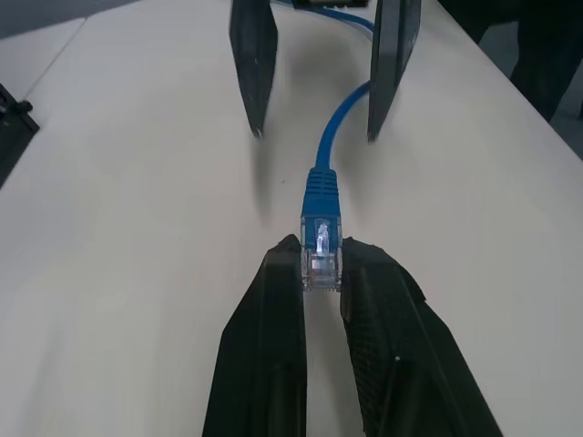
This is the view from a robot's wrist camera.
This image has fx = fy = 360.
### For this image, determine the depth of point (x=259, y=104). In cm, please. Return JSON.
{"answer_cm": 13}

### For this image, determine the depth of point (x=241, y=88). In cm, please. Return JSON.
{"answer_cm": 13}

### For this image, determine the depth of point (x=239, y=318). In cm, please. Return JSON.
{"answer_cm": 7}

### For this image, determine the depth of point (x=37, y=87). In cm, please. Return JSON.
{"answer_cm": 36}

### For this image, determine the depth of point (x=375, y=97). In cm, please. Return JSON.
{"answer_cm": 13}

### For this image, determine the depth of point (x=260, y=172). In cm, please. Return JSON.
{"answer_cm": 20}

